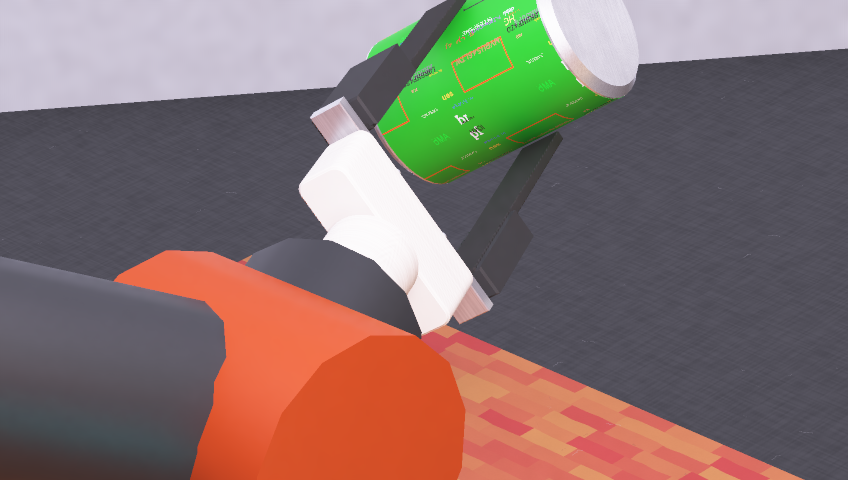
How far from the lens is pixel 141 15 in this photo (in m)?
3.518

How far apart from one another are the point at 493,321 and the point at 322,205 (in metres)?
1.821

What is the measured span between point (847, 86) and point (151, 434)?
249.9 centimetres

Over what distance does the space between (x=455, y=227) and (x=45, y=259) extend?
0.468m

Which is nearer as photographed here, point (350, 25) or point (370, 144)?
point (370, 144)

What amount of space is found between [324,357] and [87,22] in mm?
2581

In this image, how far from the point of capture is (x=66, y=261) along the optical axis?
3.193 meters

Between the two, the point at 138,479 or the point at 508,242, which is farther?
the point at 508,242

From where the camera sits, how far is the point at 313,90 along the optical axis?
3.551 m

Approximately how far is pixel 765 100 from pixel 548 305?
545 mm

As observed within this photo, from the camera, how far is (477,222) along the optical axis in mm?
1247

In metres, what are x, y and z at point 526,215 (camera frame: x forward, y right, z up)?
(3.182, 0.116, 0.028)

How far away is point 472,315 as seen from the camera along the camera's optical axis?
119.9cm

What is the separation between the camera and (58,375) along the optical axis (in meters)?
0.974

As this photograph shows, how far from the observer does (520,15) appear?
124.5cm

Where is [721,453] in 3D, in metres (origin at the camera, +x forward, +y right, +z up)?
(1.338, 0.141, -0.101)

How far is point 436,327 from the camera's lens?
1.167 m

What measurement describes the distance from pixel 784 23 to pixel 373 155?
7.832 ft

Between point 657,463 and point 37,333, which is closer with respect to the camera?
point 37,333

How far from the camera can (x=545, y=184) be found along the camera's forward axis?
3.248 meters

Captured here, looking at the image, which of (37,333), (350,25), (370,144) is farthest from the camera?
(350,25)

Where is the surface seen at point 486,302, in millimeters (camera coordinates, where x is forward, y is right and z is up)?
(1196, 27, -27)

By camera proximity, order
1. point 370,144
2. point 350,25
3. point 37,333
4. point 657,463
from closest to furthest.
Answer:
point 37,333 → point 370,144 → point 657,463 → point 350,25
